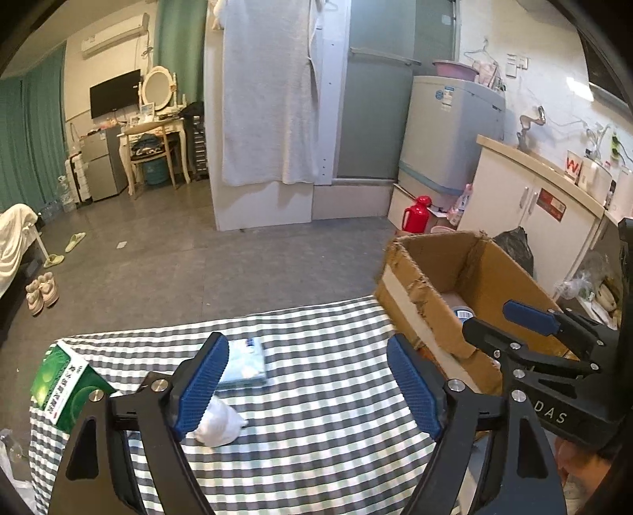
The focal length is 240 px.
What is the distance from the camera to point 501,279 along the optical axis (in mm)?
328

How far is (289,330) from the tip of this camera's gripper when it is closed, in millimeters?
179

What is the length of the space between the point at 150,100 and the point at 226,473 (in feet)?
9.856

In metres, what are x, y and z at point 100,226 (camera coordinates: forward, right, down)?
(1.517, -1.779, -0.388)

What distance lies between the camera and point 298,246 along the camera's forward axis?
4.429 feet

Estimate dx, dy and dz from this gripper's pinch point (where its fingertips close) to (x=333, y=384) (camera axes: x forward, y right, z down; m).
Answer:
(0.121, 0.030, 0.090)

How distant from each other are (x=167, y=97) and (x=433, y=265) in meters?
2.846

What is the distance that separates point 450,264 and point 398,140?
133.0 centimetres

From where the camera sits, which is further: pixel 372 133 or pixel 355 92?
pixel 372 133

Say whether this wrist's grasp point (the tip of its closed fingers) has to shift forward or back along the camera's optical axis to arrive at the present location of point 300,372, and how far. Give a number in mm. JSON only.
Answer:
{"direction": "forward", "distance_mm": 126}

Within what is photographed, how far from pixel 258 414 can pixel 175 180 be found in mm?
2538

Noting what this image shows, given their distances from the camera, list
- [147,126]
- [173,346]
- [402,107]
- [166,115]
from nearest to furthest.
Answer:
[173,346] → [402,107] → [147,126] → [166,115]

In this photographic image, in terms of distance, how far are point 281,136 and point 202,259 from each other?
776mm

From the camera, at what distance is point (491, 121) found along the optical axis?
0.844 meters

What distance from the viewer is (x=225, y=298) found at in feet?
3.366

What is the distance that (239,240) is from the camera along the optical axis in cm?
137.3

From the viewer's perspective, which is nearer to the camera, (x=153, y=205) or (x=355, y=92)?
(x=355, y=92)

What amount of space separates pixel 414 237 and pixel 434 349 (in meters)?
0.155

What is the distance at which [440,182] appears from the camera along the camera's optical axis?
3.620 feet

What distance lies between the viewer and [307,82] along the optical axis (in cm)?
96.1

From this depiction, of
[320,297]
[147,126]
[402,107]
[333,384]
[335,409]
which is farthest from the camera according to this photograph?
[147,126]

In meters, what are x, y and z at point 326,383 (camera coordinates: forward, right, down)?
(0.251, 0.021, 0.123)

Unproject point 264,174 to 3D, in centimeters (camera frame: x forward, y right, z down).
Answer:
(125.2, -23.4, -53.5)

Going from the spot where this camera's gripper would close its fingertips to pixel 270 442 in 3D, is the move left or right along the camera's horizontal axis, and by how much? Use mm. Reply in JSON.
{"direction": "left", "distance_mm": 36}

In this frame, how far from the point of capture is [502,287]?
327 mm

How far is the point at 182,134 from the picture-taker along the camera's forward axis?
1838mm

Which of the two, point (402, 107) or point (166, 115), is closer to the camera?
point (402, 107)
